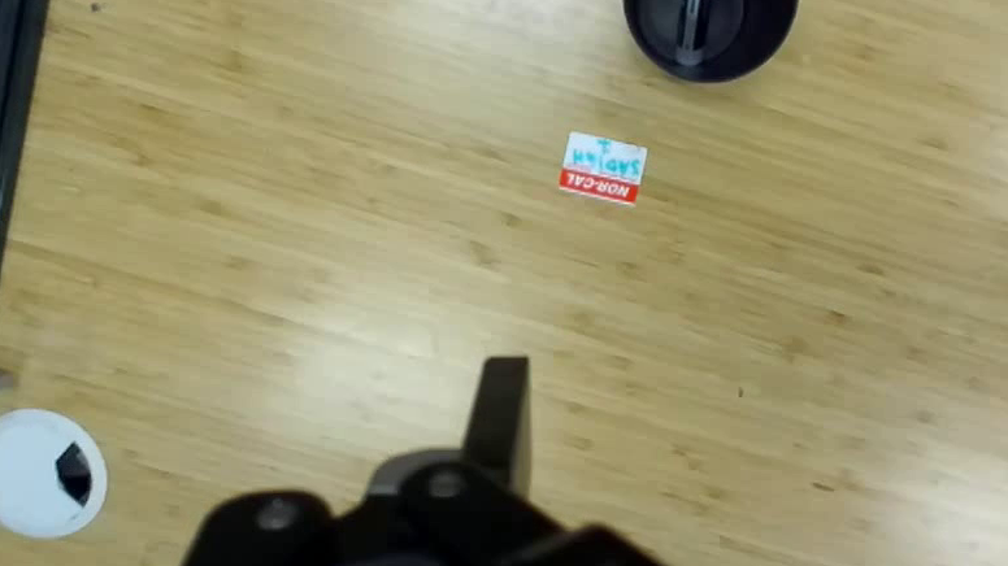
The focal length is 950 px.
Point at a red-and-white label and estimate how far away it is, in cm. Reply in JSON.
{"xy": [603, 169], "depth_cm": 62.1}
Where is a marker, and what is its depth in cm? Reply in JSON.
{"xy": [698, 7], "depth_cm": 53.4}
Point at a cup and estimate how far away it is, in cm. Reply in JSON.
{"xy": [761, 1], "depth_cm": 53.7}
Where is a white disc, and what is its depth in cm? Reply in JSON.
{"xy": [21, 470], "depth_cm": 66.0}
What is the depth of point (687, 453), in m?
0.663
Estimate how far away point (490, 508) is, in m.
0.110
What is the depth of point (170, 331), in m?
0.642
